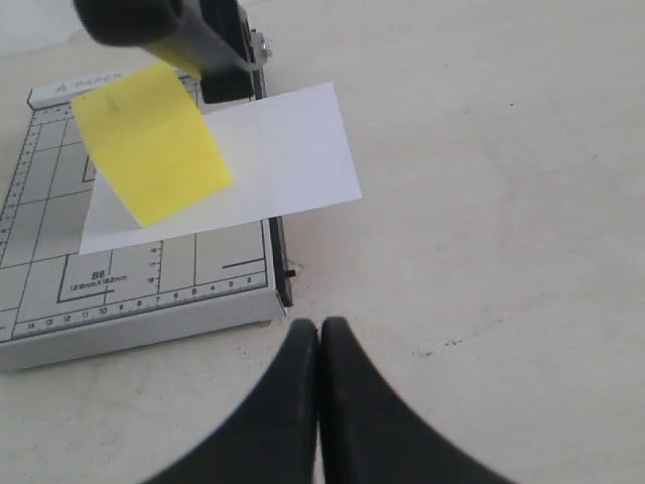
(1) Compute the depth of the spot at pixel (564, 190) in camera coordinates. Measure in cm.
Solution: About 30.6 cm.
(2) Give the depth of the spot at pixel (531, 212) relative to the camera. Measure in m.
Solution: About 0.301 m.
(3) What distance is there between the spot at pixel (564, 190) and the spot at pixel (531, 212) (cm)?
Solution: About 2.7 cm.
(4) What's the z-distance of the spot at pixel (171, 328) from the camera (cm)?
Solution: About 27.2 cm.
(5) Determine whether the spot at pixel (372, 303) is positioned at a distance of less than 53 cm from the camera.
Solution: Yes.
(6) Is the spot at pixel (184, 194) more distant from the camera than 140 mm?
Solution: Yes.
